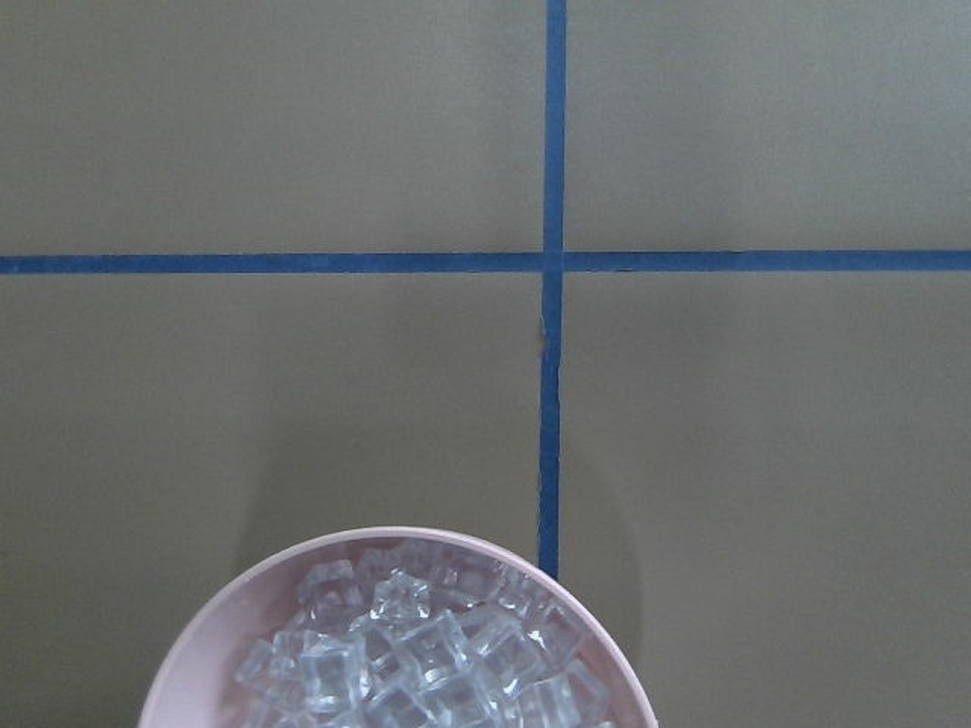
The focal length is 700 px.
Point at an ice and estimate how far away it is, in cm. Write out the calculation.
Location: (436, 645)
Edges: (424, 625), (452, 675)
Size in the image = √((452 − 424)² + (675 − 625)²) = 57 px
Real size ≈ 2.4 cm
Depth = focal length × real size / size in the image = 700 × 2.4 / 57 = 29.5 cm
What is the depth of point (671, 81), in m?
0.355
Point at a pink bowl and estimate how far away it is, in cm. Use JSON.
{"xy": [193, 690], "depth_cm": 28.8}
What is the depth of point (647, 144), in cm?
35.5
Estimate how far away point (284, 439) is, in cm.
36.4
